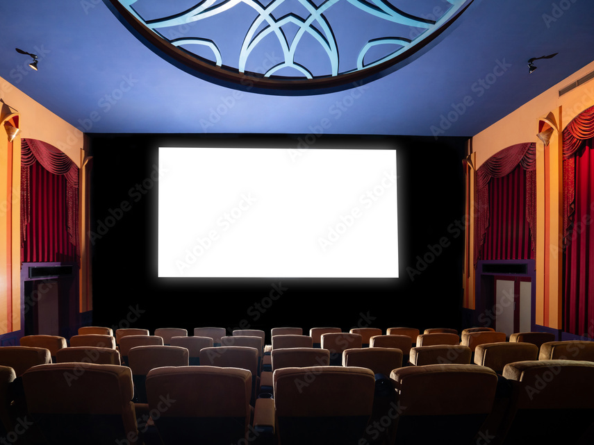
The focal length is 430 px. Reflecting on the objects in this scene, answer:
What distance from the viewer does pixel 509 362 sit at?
3.08 meters

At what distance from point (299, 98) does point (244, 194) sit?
2238 mm

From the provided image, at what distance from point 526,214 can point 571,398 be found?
5030mm

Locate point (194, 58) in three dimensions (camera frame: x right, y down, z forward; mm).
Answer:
(-1261, -2008, 5239)

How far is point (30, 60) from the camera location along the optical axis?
5121mm

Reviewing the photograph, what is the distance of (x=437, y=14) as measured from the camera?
445cm

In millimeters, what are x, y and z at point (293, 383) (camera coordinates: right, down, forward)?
(-18, 780, 2089)

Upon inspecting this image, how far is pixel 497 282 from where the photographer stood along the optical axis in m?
7.86

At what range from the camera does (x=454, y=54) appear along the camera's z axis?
514 cm

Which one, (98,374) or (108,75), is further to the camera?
(108,75)

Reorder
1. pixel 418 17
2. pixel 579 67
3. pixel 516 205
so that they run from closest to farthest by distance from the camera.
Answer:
pixel 418 17 < pixel 579 67 < pixel 516 205

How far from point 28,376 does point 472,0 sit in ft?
14.6

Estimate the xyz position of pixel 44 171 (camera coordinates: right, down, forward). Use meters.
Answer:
(-4.10, -0.83, 6.85)

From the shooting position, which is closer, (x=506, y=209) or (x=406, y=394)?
(x=406, y=394)

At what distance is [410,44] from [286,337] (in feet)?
11.3

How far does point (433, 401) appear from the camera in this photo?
84.5 inches

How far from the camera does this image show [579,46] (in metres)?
4.98

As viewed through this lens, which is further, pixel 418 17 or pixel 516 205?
pixel 516 205

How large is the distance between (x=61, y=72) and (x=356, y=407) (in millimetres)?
5499

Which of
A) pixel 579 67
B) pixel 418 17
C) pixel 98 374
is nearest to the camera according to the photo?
pixel 98 374

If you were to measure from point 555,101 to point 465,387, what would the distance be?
540cm

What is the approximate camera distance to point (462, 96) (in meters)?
6.50

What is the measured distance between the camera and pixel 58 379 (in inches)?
79.2
